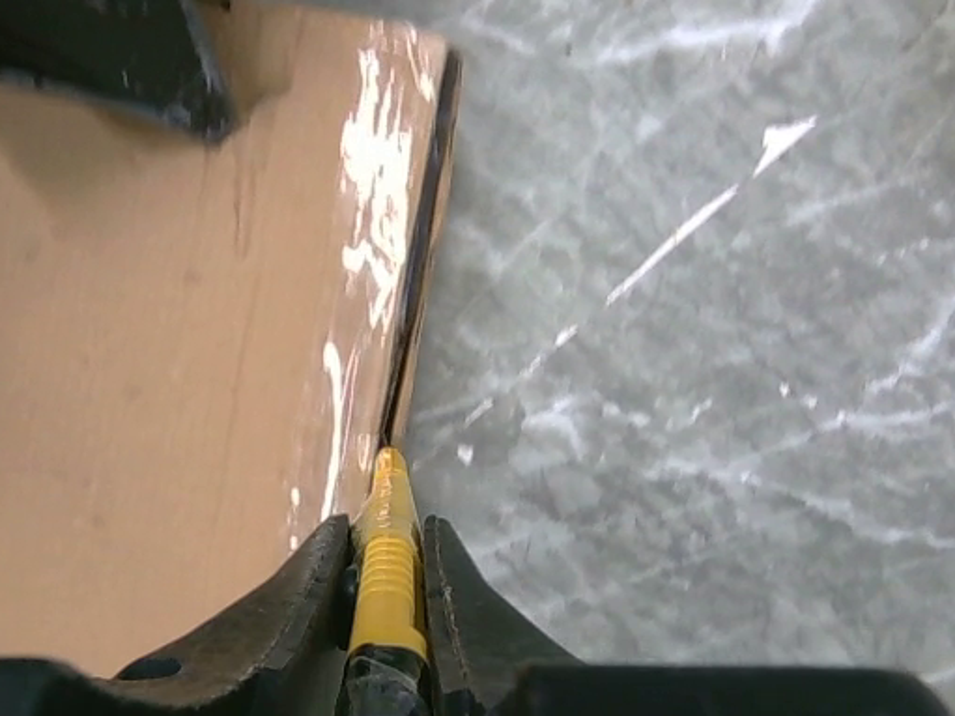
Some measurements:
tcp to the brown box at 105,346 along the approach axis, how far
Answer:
0.072 m.
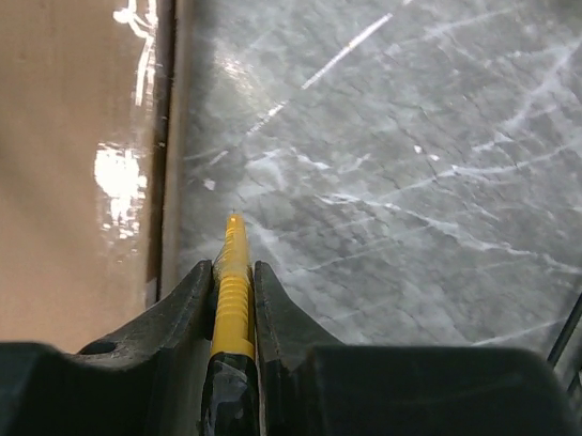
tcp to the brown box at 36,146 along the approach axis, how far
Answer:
0.067 m.
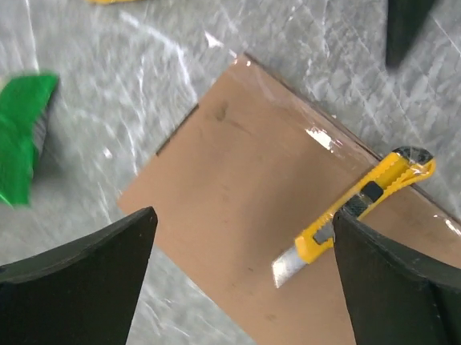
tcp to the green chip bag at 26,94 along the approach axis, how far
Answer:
0.213 m.
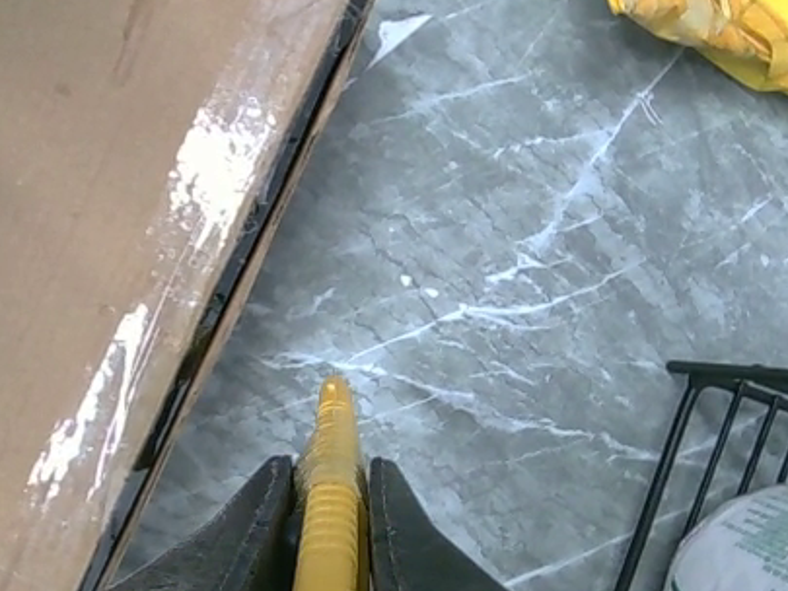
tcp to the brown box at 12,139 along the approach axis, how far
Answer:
0.102 m.
